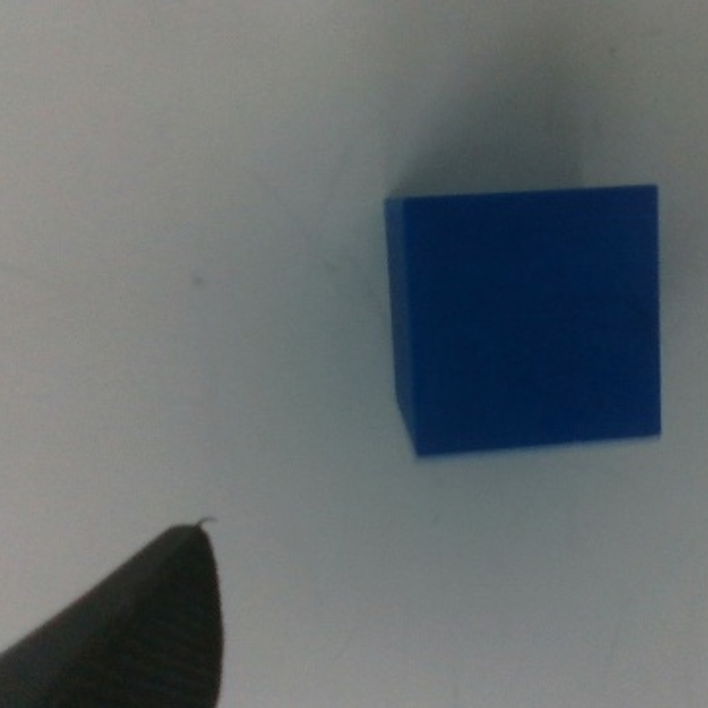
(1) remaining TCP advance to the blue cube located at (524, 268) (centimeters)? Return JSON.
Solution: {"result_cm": 6.6}
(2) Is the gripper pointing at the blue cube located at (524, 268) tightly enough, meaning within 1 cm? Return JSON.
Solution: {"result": false}
